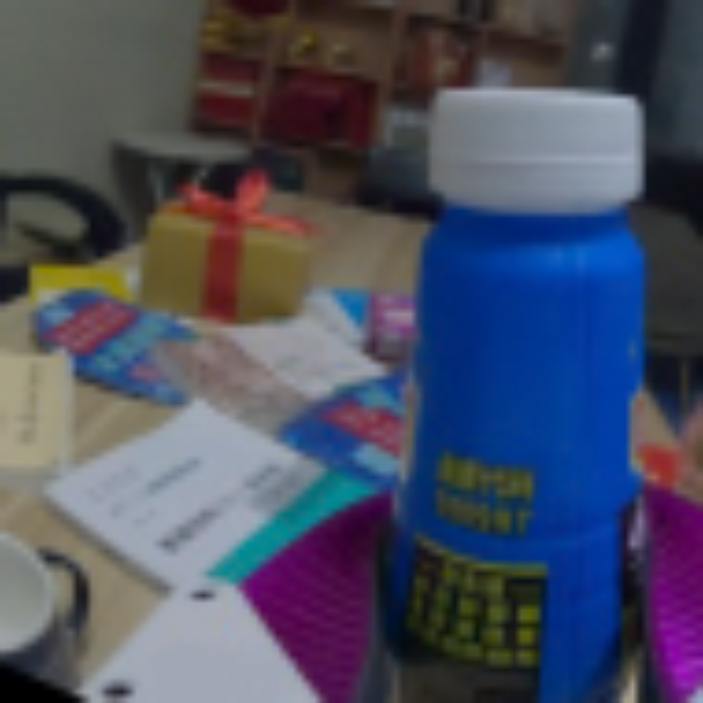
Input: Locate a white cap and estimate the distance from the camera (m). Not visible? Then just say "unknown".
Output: (536, 151), 0.078 m
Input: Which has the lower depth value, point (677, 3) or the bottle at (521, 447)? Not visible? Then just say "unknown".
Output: Comparing point (677, 3) with the bottle at (521, 447), the nearer to the camera is the bottle at (521, 447).
